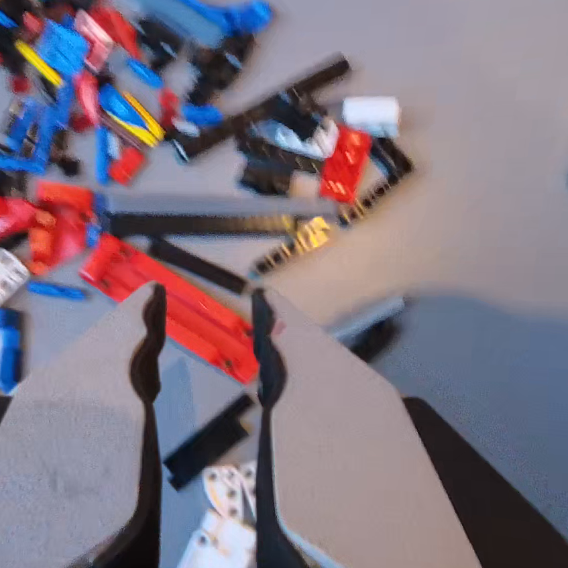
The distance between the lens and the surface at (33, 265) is 22.6cm.
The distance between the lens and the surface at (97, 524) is 6.6cm.
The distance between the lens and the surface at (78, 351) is 10.1cm.
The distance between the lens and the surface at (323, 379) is 9.9cm.
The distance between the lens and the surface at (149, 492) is 7.2cm.
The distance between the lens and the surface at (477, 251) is 26.6cm.
